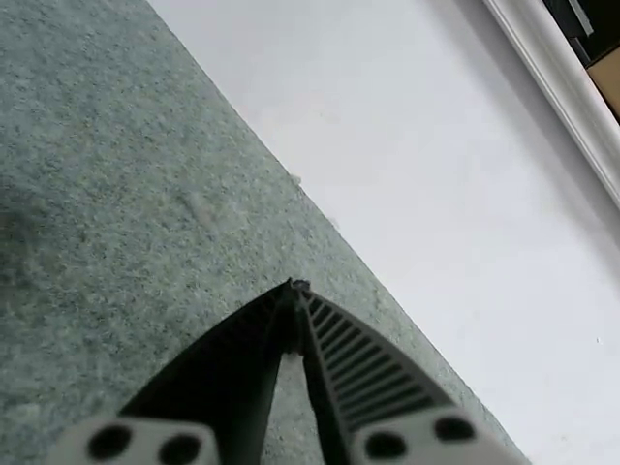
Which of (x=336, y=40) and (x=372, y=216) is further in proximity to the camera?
(x=372, y=216)

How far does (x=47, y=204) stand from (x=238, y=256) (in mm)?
133

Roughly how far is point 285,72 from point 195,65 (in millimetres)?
93

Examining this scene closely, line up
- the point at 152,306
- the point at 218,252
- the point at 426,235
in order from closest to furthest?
the point at 152,306
the point at 218,252
the point at 426,235

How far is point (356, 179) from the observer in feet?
1.516

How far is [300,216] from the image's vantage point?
440mm

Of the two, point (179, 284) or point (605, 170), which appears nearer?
point (179, 284)

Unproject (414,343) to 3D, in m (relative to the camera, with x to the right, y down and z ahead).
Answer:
(0.115, 0.124, 0.486)

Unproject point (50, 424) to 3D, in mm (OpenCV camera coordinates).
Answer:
(-101, 75, 170)

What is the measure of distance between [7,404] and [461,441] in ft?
0.552

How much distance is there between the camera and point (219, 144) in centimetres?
39.3

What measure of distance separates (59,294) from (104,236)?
0.046 m

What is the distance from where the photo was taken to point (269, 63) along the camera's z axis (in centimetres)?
43.2

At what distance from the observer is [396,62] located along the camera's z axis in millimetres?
410

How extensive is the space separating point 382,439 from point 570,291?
18.50 inches

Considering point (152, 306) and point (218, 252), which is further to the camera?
point (218, 252)

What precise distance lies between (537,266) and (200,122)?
0.369 m

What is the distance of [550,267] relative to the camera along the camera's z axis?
458mm

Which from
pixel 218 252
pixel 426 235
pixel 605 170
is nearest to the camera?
pixel 218 252

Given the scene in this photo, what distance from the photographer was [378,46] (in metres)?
0.407

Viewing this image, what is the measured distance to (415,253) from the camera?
0.482 metres

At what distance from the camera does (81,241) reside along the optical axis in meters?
0.228

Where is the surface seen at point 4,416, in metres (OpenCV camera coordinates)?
(-0.113, 0.068, 0.160)
